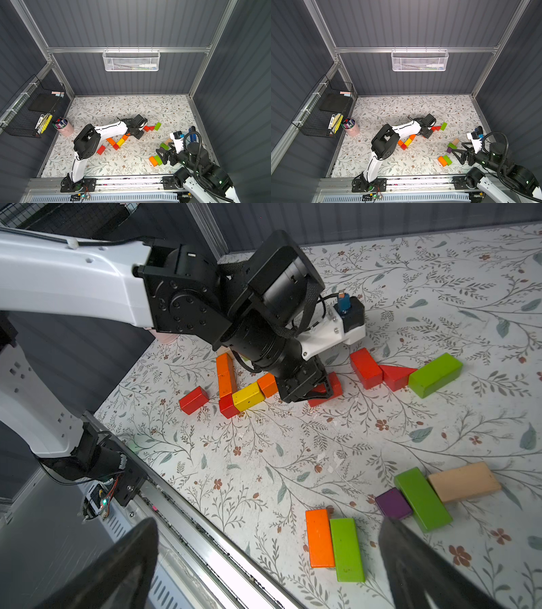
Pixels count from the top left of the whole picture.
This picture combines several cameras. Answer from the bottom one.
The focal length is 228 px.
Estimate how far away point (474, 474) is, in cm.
25.7
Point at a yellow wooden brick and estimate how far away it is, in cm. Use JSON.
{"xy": [248, 396], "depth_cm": 44.3}
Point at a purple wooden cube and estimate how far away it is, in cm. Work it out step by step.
Location: (393, 503)
Opposite edges: (382, 513), (405, 499)
Size in the image = √((405 - 382)² + (513 - 499)²) = 27 px
True size ≈ 3.2 cm
Distance from the camera = focal length · true size / size in the image = 228 · 3.2 / 27 = 27.0 cm
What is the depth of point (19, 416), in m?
0.32
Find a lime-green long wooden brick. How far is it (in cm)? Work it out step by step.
Location: (435, 375)
Opposite edges: (429, 364), (442, 386)
Size in the image = √((442 - 429)² + (386 - 364)²) = 26 px
True size ≈ 3.6 cm
Distance from the camera = focal length · true size / size in the image = 228 · 3.6 / 26 = 31.6 cm
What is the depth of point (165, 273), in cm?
20.2
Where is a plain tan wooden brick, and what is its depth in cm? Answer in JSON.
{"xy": [463, 482], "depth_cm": 25.7}
